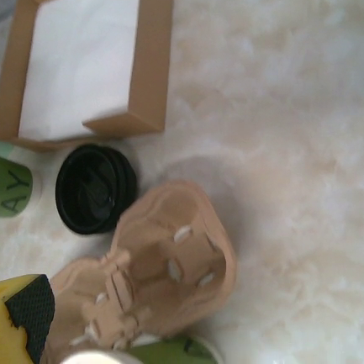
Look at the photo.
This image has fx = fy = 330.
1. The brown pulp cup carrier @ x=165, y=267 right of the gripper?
no
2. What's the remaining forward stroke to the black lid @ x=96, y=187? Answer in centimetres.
Looks like 22.5 centimetres.
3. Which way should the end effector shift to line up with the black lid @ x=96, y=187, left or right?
Looks like left.
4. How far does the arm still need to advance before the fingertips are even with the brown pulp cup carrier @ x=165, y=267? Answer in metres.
About 0.161 metres.
